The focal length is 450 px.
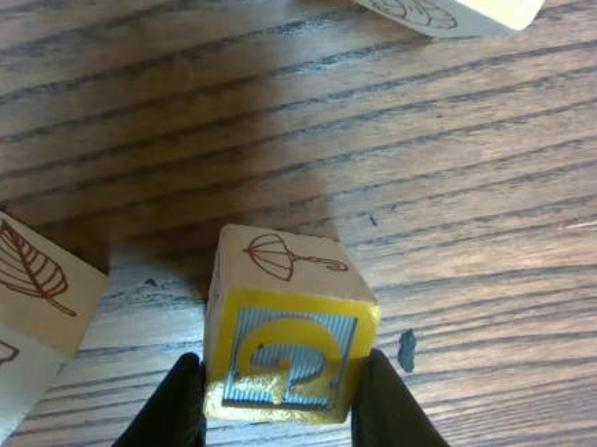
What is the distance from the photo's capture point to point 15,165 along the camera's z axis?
0.09 m

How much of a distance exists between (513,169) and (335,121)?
4.7 centimetres

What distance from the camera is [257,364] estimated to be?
85 mm

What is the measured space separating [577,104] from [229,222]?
0.284 ft

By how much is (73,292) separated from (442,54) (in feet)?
0.30

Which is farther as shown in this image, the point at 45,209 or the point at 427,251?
the point at 427,251

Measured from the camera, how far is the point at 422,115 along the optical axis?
4.03 inches

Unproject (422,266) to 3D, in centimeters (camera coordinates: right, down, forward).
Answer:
(3.2, 1.1, 11.7)

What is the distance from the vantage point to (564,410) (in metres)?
0.15

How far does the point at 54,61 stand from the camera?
0.09 meters

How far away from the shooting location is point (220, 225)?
103 mm

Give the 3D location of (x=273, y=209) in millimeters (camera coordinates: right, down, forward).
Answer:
(-6, -3, 104)

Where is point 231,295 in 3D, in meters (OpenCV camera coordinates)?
(-0.012, 0.013, 0.081)

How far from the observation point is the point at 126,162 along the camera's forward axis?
0.09 m

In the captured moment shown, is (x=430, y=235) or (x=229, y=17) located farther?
(x=430, y=235)

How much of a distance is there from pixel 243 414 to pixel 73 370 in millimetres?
53

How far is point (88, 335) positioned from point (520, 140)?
11.5 cm

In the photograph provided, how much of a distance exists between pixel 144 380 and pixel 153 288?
2.8 cm

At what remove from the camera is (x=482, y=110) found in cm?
10.4

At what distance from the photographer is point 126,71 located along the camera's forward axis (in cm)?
8.8

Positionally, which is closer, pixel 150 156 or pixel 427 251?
pixel 150 156
